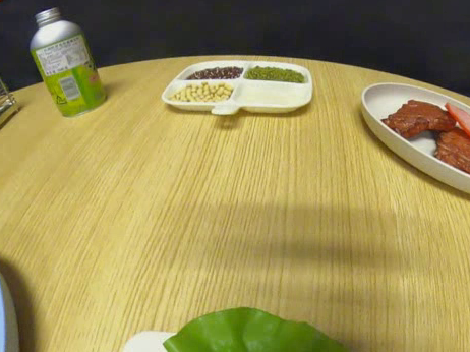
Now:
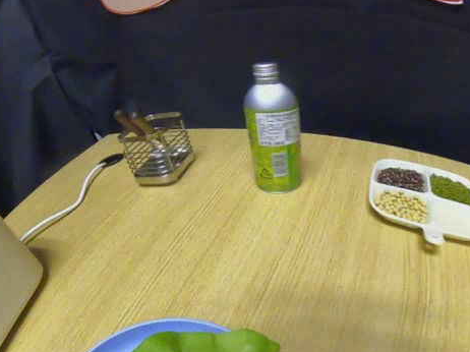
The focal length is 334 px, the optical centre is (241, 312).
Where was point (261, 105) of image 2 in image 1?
[42, 42]
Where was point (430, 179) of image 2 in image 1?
[250, 70]
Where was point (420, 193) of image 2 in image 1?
[229, 80]
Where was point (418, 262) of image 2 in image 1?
[208, 140]
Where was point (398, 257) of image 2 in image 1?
[184, 140]
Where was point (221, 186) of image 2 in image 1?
[32, 124]
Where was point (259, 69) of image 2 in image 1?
[41, 15]
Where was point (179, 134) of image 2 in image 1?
[0, 92]
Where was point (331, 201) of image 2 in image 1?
[128, 108]
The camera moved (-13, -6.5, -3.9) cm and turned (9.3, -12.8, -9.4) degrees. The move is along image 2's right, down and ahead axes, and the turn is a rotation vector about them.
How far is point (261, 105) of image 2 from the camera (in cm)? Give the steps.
In image 1: (42, 42)
Lens distortion: too large to triangulate
Estimated depth ≈ 29.4 cm
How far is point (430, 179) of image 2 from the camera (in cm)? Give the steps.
In image 1: (250, 70)
Lens distortion: too large to triangulate
Estimated depth ≈ 36.3 cm
